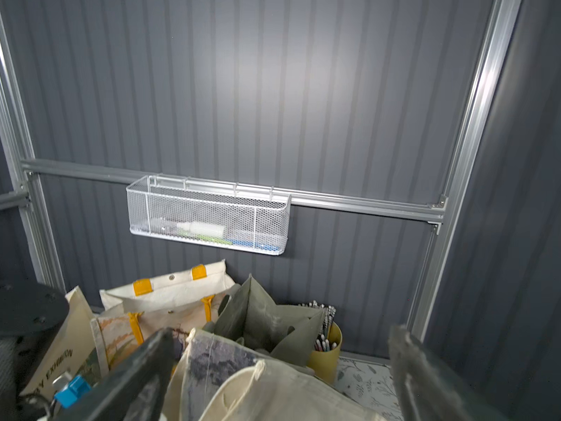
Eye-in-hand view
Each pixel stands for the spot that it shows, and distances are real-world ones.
Length of the straight line joining point <289, 30> and point <166, 326>? Around 689mm.
What's the distance between point <454, 54> and point <411, 19>? Around 114mm.
Calculate the distance from point <532, 401> to point <113, 19>. Around 1054mm.
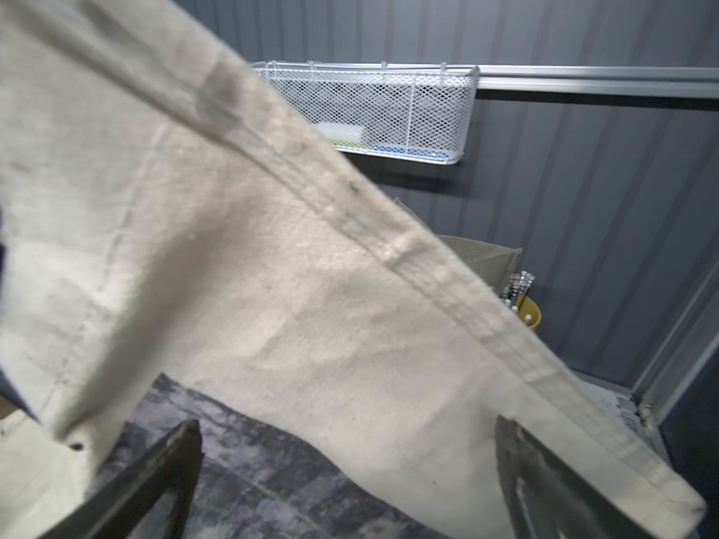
Length of the straight line joining point <641, 235> and point <616, 335>? Around 176mm.
What's the distance between point <640, 135> and point <509, 82>? Around 187mm.
Calculate the distance from point <659, 286> to point <670, 71>. Around 290mm.
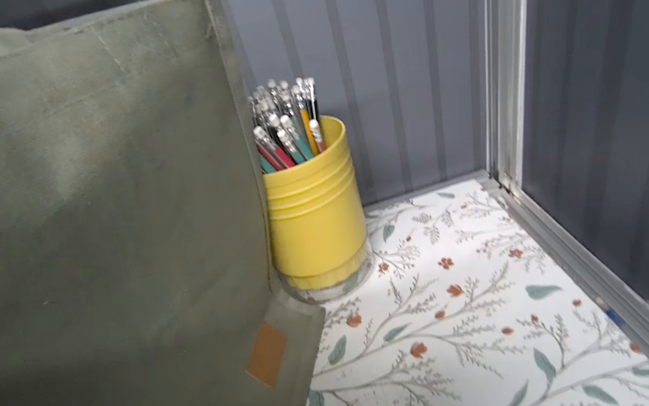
Length of the straight line joining point <435, 223> and point <530, 359>? Around 202mm.
What's the distance between point <317, 251> and point <417, 135>? Around 239mm.
Calculate the distance from point <409, 310> to point <77, 42>. Around 303mm.
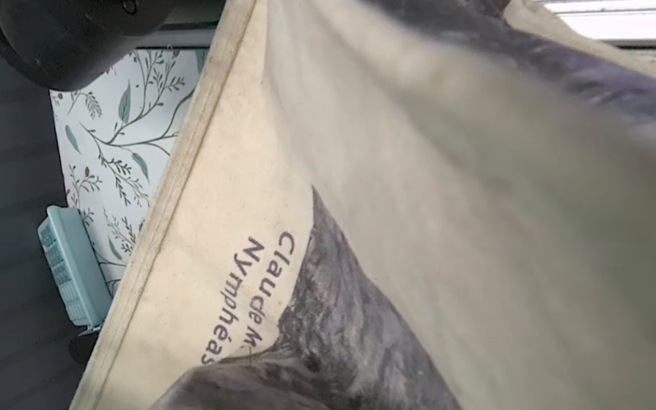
Length of the straight line joining point <283, 268> and point <53, 31>? Around 134mm.
What's the distance between point <70, 47> and point <238, 36>? Around 76mm.
Calculate the distance from point <652, 58> to point <484, 5>. Around 67mm.
